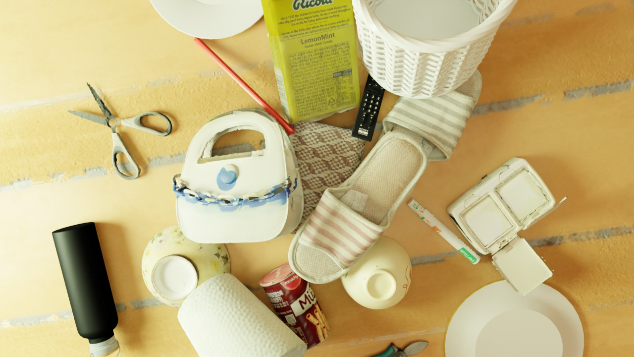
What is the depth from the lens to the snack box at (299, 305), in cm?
71.6
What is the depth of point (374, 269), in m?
0.669
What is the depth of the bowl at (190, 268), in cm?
71.6
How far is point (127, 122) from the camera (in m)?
0.710
